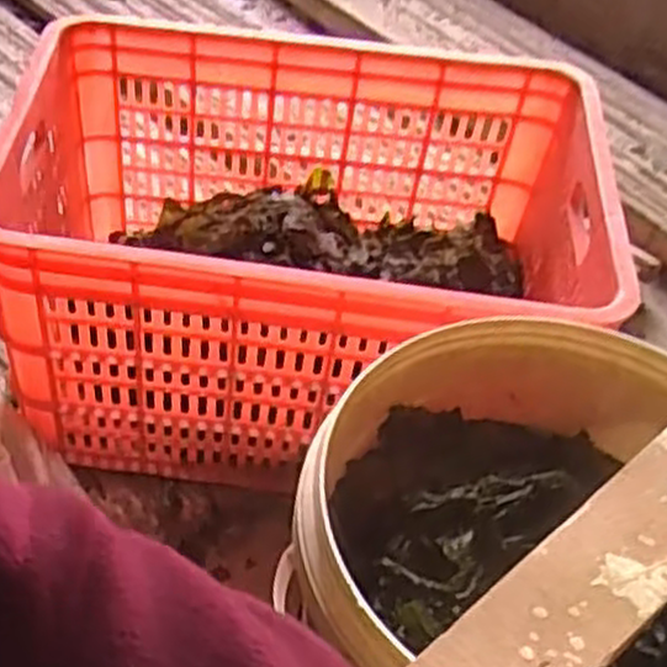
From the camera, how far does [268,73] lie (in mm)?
982

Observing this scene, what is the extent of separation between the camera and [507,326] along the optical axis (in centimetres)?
67.8

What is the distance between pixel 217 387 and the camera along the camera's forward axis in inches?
33.06

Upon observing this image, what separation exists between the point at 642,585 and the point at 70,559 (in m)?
0.315

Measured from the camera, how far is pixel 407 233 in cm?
107.8

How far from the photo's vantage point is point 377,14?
1.596 m

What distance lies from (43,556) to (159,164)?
878mm

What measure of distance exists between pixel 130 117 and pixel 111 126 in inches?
1.10

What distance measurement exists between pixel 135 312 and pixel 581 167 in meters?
0.439

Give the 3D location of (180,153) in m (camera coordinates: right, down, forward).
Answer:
(-0.179, -0.203, 1.089)

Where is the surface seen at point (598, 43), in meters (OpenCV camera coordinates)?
(0.410, -0.450, 1.621)

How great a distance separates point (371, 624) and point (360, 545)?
0.114m

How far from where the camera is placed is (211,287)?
0.740 m

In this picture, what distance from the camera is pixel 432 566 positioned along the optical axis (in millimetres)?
615

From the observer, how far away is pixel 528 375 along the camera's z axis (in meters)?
0.712

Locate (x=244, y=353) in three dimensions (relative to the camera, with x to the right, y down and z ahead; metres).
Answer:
(-0.078, 0.018, 0.802)

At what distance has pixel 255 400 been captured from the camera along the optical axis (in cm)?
84.6

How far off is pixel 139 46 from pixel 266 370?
0.379m
